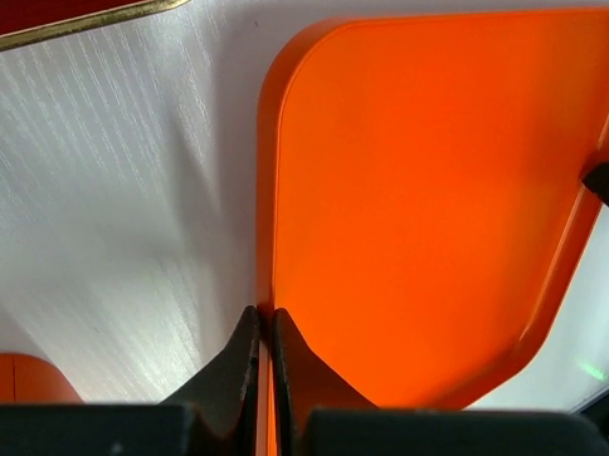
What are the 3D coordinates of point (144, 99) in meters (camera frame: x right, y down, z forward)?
(-0.042, -0.033, 0.128)

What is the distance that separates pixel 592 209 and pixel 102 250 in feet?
0.728

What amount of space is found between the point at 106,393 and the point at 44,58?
0.111m

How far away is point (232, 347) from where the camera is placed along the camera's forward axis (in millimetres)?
106

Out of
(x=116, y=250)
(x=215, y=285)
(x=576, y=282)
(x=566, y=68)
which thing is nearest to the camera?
(x=116, y=250)

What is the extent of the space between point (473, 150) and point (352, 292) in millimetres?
69

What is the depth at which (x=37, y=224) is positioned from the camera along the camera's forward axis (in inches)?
5.06

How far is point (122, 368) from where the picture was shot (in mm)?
163

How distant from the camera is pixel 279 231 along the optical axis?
156mm

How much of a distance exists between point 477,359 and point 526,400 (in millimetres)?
97

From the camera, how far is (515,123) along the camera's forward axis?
0.192m

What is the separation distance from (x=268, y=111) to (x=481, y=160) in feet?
0.320

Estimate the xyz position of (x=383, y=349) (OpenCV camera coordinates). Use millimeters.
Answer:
(34, 53, 216)

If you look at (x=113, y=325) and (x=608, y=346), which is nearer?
(x=113, y=325)

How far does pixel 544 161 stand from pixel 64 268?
190mm

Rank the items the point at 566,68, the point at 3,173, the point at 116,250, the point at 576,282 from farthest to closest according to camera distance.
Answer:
the point at 576,282 > the point at 566,68 > the point at 116,250 > the point at 3,173

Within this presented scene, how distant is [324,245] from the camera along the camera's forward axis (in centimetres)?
16.8

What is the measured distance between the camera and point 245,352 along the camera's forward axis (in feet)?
0.336

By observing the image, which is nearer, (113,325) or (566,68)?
(113,325)

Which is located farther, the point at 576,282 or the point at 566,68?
the point at 576,282

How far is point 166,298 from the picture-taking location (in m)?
0.159

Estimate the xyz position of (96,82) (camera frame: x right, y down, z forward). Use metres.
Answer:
(-0.051, -0.036, 0.121)

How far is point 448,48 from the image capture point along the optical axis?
0.158 metres
